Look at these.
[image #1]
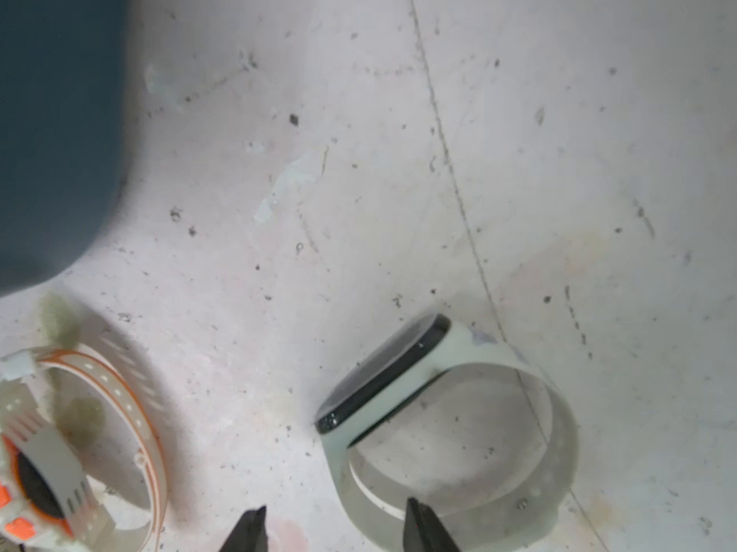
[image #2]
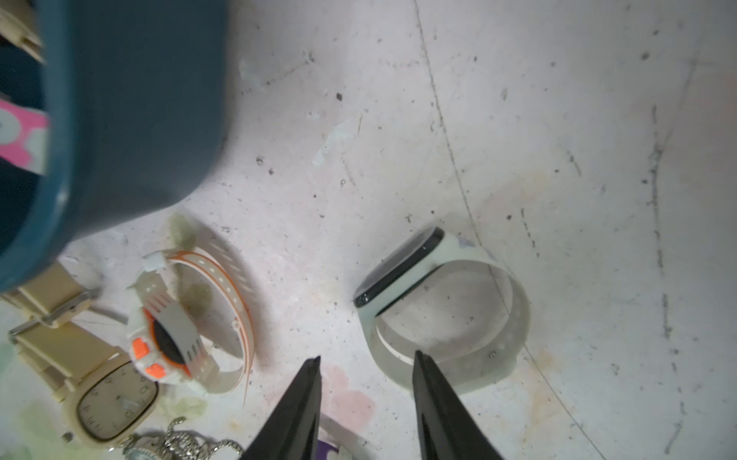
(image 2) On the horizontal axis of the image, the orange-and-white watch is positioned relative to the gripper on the left.
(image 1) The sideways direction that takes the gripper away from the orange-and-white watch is right.
